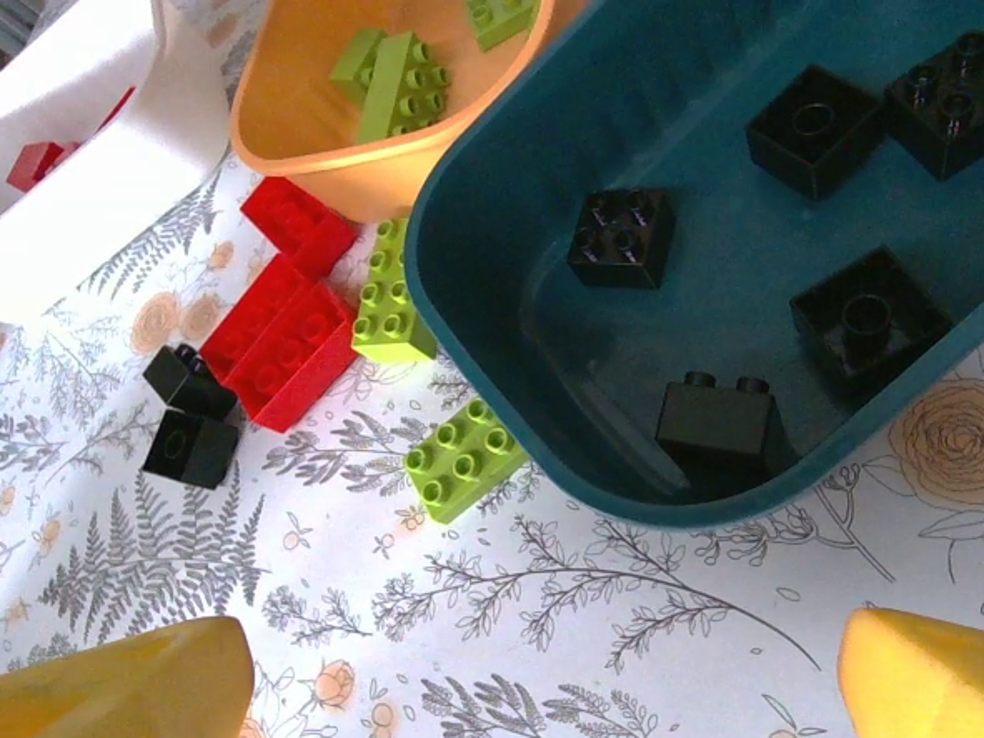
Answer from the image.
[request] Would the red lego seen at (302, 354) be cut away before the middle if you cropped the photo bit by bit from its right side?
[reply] no
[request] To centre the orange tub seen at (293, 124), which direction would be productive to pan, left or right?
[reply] left
